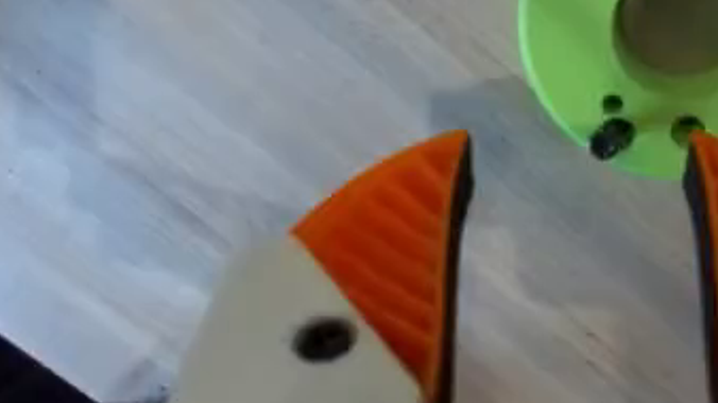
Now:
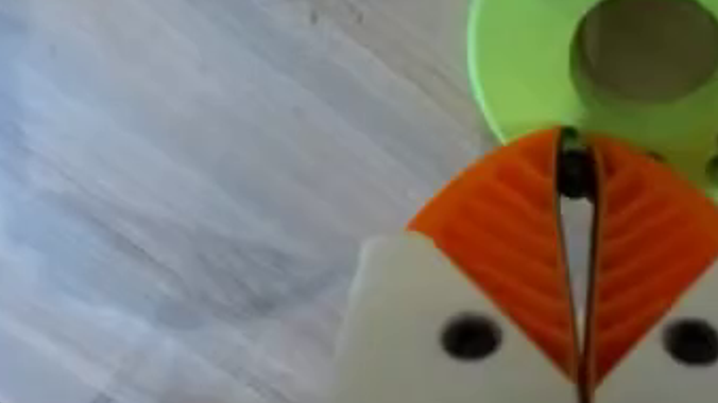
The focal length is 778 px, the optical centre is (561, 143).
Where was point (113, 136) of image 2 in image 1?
[176, 105]
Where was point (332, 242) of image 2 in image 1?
hidden
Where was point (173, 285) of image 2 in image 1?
[221, 250]
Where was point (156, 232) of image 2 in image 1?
[209, 198]
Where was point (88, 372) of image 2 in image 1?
[134, 337]
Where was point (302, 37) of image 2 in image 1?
[356, 11]
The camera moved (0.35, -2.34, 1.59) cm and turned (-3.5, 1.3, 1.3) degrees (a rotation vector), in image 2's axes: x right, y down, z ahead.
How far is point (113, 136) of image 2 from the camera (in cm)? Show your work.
Match in image 1: (176, 105)
Lens distortion: small
With the camera's turn undone = (176, 105) rotated by (3.5, -1.3, -1.3) degrees = (151, 66)
Disparity in y = 66 − 136 = -70 px
Pixels from centre = 66 − 143 = -77 px
Depth = (focal length × move down − pixels from centre × move ahead) ÷ disparity = (778 × (-2.34) − (-77) × 1.59) ÷ (-70) = (-1820.52 − (-122.43)) ÷ (-70) = -1698.09 ÷ (-70) = 24.3 cm
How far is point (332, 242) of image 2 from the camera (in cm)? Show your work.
Match in image 1: hidden, so can't triangulate
Depth ≈ 24.5 cm
